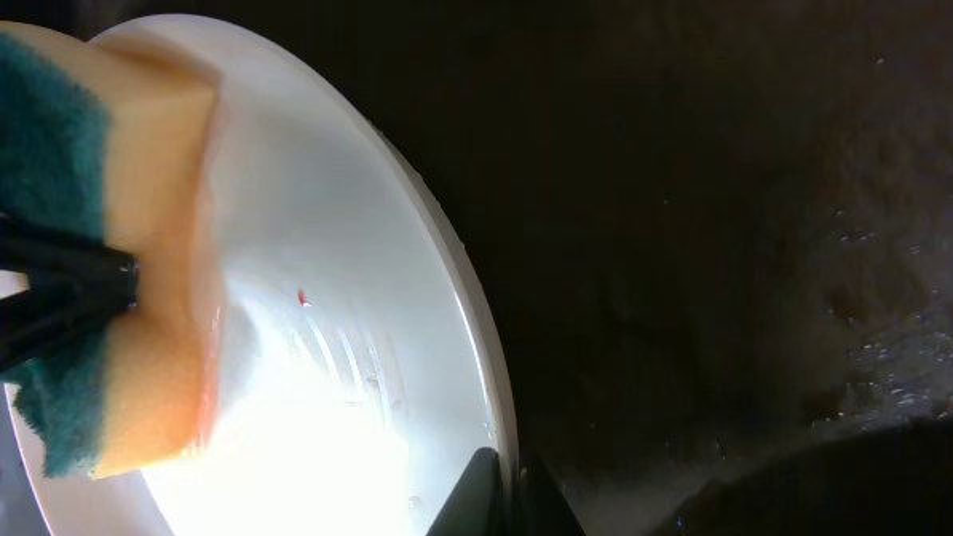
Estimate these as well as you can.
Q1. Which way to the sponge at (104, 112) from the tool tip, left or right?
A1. left

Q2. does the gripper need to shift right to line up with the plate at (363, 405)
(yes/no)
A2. no

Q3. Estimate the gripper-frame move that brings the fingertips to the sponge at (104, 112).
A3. left by 8.7 centimeters, up by 5.9 centimeters, forward by 4.4 centimeters

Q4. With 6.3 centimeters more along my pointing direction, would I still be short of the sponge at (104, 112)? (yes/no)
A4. no

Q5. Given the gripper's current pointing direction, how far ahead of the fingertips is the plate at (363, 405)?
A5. 2.9 centimeters

